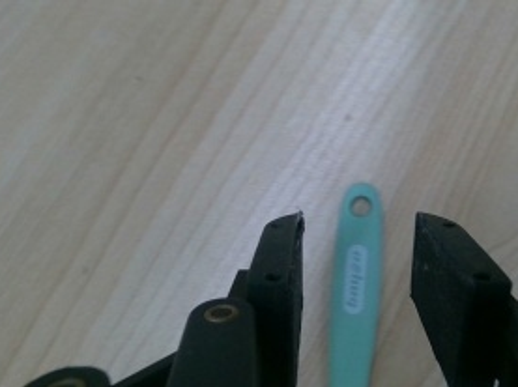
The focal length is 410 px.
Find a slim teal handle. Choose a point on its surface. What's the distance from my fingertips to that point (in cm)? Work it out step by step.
Where the fingertips would meet: pixel (350, 251), depth ≈ 11.4 cm
Slim teal handle: pixel (354, 316), depth ≈ 15.2 cm
Ahead = object depth - fingertip depth = 15.2 - 11.4 = 3.8 cm
Right of the fingertips ≈ 0.5 cm
Down from the fingertips ≈ 2.7 cm
Straight-line distance = √(ahead² + right² + down²) = √(3.8² + 0.5² + 2.7²) = 4.7 cm
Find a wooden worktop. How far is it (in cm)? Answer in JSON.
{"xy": [105, 120], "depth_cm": 16.5}
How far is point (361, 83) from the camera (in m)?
0.155
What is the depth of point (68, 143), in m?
0.167
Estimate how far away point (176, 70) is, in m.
0.162
